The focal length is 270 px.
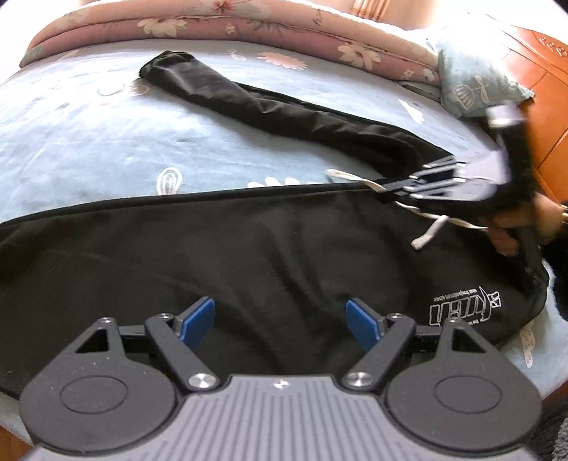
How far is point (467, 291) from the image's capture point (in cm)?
26.5

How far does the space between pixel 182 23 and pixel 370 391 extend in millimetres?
1008

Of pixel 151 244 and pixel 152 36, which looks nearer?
pixel 151 244

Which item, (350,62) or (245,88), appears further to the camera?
(350,62)

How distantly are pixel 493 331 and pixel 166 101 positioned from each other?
0.581m

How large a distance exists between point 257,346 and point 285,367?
0.027 metres

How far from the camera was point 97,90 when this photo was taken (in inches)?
14.74

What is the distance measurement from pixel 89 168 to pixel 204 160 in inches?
5.77

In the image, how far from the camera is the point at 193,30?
67.1 centimetres

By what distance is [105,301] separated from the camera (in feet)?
0.574

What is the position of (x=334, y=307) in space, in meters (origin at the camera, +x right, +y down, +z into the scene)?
(0.044, 0.066, 0.223)

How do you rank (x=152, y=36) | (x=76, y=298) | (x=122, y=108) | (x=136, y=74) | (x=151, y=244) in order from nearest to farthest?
(x=76, y=298) → (x=151, y=244) → (x=122, y=108) → (x=136, y=74) → (x=152, y=36)

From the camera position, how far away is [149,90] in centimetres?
39.6

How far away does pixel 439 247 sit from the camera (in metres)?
0.299

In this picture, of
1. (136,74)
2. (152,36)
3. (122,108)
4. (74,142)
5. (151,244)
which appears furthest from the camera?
(152,36)

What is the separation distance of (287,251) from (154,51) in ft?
2.305

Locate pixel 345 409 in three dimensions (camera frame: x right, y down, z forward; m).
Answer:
(0.014, 0.039, 0.048)

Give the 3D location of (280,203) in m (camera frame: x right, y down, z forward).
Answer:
(-0.003, -0.028, 0.284)

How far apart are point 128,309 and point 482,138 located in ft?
3.528

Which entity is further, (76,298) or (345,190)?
(345,190)

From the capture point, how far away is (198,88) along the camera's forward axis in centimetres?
39.9

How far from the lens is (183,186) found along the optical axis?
271mm

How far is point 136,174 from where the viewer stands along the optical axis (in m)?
0.265
